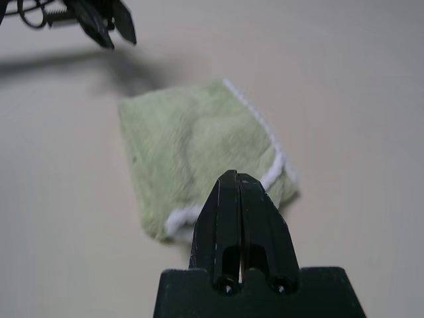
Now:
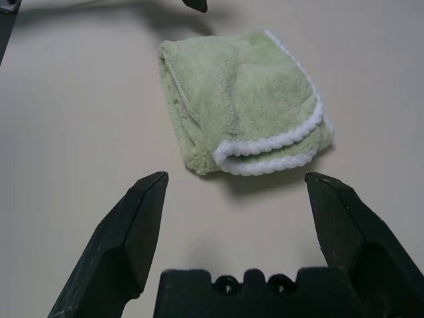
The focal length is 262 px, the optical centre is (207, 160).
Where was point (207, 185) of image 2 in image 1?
[167, 250]
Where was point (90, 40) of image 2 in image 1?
[49, 96]
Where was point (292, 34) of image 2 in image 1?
[254, 78]
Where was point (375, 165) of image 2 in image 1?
[343, 211]
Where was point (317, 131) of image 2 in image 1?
[277, 184]
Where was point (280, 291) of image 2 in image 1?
on the gripper
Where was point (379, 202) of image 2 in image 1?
[349, 252]
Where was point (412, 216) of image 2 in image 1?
[384, 265]
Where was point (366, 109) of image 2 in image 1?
[330, 150]
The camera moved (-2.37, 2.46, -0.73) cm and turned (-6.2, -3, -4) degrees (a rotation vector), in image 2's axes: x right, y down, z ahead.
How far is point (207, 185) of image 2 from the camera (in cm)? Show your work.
In image 1: (167, 250)
Lens distortion: small
Corrected for the turn = (167, 250) rotated by (6.2, 3, 4) degrees = (177, 216)
Disparity in y = 216 − 185 = 31 px
Pixels from centre = 216 − 160 = 56 px
Depth = (focal length × move down − pixels from centre × move ahead) ÷ disparity = (262 × 2.46 − 56 × (-0.73)) ÷ 31 = (644.52 − (-40.88)) ÷ 31 = 685.4 ÷ 31 = 22.1 cm
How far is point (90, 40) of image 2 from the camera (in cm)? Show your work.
In image 1: (49, 96)
Lens distortion: small
Corrected for the turn = (49, 96) rotated by (6.2, 3, 4) degrees = (68, 57)
Disparity in x = 68 − 90 = -22 px
Pixels from centre = 68 − 207 = -139 px
Depth = (focal length × move right − pixels from centre × move ahead) ÷ disparity = (262 × (-2.37) − (-139) × (-0.73)) ÷ (-22) = (-620.94 − 101.47) ÷ (-22) = -722.41 ÷ (-22) = 32.8 cm
